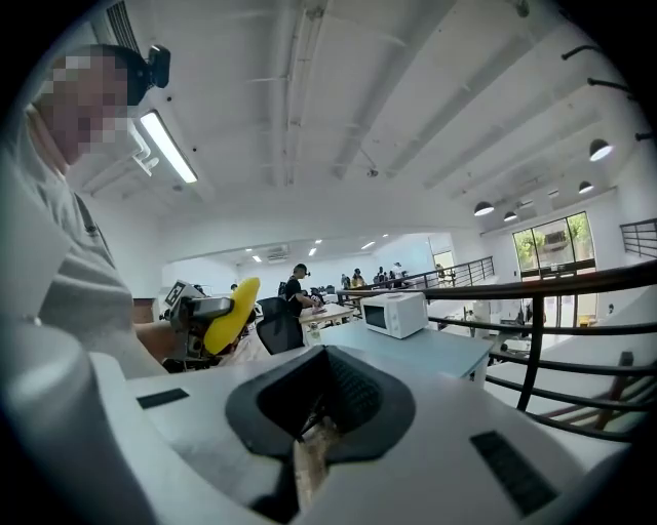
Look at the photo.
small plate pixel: no small plate in view
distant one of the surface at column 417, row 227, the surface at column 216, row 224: the surface at column 417, row 227
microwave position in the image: column 395, row 315
